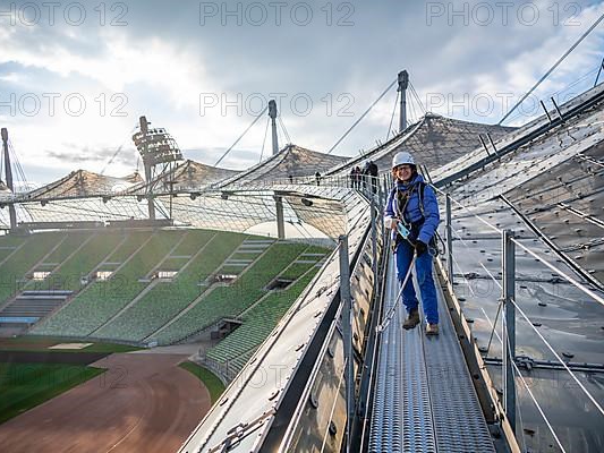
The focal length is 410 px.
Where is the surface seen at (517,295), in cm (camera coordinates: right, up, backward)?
(146, -47, -279)

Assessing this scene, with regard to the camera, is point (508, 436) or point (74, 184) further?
point (74, 184)

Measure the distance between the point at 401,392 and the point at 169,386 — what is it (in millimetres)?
15232

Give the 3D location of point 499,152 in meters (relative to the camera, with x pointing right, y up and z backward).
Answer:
(3.97, 1.50, -8.27)

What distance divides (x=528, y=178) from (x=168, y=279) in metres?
24.0

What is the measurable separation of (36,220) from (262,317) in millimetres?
31187

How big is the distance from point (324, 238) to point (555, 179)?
72.7 feet

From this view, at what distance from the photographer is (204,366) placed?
1706cm

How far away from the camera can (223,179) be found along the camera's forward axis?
96.8 ft

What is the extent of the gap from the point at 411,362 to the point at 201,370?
1595 cm

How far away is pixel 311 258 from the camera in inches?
982

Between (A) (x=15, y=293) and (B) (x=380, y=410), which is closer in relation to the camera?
(B) (x=380, y=410)

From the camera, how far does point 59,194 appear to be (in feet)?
108

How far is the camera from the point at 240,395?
2.19m

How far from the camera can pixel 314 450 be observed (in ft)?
4.11

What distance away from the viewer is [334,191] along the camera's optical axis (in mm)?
10110

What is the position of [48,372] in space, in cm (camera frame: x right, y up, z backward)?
(-1045, -600, -1730)

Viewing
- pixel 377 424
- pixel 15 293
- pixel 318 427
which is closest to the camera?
pixel 318 427

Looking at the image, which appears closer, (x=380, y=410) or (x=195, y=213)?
(x=380, y=410)

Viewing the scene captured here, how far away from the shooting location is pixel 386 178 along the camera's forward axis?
6610 mm

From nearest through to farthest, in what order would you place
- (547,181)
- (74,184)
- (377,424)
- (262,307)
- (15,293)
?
(377,424) → (547,181) → (262,307) → (15,293) → (74,184)

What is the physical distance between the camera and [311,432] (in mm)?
1265

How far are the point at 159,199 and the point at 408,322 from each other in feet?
110
